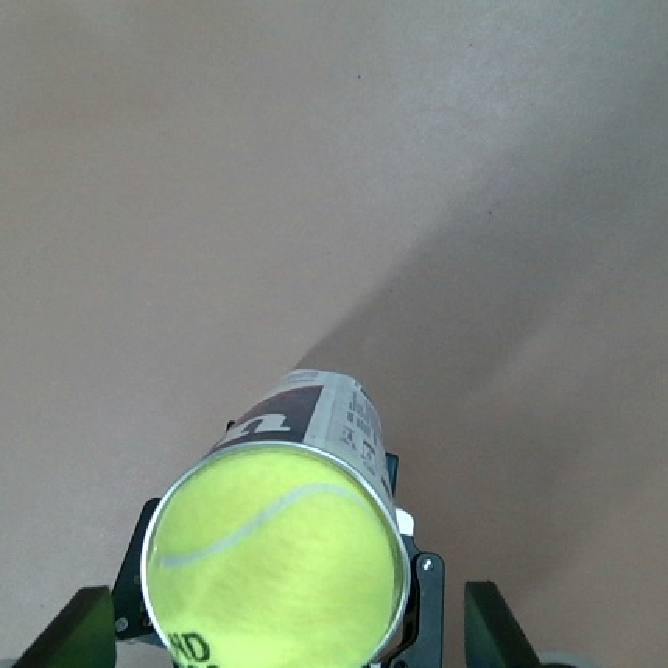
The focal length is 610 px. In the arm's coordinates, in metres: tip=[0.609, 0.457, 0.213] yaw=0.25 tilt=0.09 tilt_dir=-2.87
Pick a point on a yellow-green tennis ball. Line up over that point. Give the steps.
Yellow-green tennis ball: at (273, 576)
Spot straight below the gripper: (290, 595)
Gap right in the image: about -0.003 m
Gap up in the image: about 0.007 m
Image right, in the arm's axes = (cos(yaw), sin(yaw)) = (cos(0.25), sin(0.25)) = (0.969, 0.247)
Image up, in the arm's axes = (-sin(yaw), cos(yaw)) = (-0.247, 0.969)
Move = gap right * image right + gap up * image up = -0.003 * (0.969, 0.247) + 0.007 * (-0.247, 0.969) = (-0.005, 0.006) m
Target = tip + move = (0.609, 0.457) + (-0.005, 0.006) = (0.604, 0.463) m
Length of the move = sqrt((-0.005)^2 + 0.006^2) = 0.008 m
Already lined up (within 0.02 m)? 0.008 < 0.02, so yes
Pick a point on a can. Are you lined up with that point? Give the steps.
Can: at (318, 428)
Spot straight below the gripper: (290, 595)
Gap right in the image: about 0.005 m
Gap up in the image: about 0.040 m
Image right, in the arm's axes = (cos(yaw), sin(yaw)) = (cos(0.25), sin(0.25)) = (0.969, 0.247)
Image up, in the arm's axes = (-sin(yaw), cos(yaw)) = (-0.247, 0.969)
Move = gap right * image right + gap up * image up = 0.005 * (0.969, 0.247) + 0.040 * (-0.247, 0.969) = (-0.005, 0.040) m
Target = tip + move = (0.609, 0.457) + (-0.005, 0.040) = (0.604, 0.497) m
Length of the move = sqrt((-0.005)^2 + 0.040^2) = 0.040 m
Lined up (within 0.02 m)? 0.040 >= 0.02, so no
